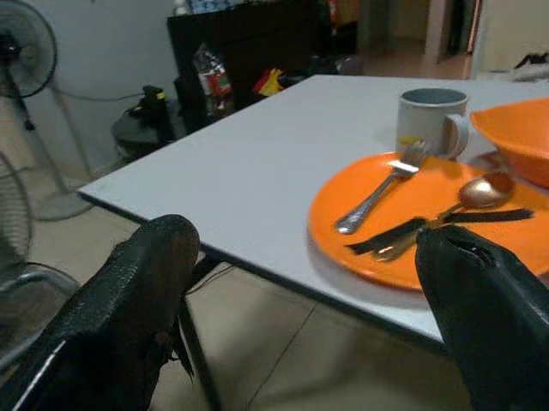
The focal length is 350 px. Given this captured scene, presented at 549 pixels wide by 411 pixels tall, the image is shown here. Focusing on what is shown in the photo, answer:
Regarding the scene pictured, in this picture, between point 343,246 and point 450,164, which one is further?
point 450,164

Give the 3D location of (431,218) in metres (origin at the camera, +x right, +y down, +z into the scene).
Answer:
(0.152, 0.014, 0.347)

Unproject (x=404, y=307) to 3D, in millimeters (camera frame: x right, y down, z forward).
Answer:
(96, 78, 265)

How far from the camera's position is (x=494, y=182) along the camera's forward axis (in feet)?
1.17

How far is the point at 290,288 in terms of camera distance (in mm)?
309

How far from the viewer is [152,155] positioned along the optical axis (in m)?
0.58

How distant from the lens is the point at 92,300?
6.1 centimetres

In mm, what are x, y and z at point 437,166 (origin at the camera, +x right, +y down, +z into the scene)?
(192, -46, 418)

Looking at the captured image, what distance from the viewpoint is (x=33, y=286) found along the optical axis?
73.2 cm

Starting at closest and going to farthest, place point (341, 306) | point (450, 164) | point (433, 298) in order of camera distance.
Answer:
point (433, 298)
point (341, 306)
point (450, 164)

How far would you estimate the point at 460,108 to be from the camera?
1.323 feet

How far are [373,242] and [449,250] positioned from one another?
0.24 meters

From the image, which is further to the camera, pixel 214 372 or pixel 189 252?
pixel 214 372

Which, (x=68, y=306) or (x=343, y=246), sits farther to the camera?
(x=343, y=246)

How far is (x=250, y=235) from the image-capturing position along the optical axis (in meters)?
0.36

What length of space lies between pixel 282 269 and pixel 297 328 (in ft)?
2.53

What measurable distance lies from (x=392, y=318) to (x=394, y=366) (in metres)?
0.74

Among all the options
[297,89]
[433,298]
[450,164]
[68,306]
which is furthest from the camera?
[297,89]

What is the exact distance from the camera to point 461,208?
35.7cm

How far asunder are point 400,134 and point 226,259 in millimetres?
280

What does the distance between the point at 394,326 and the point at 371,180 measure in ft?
0.67

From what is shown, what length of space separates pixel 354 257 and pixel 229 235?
0.14 metres

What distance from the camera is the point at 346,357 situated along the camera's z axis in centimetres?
92.4
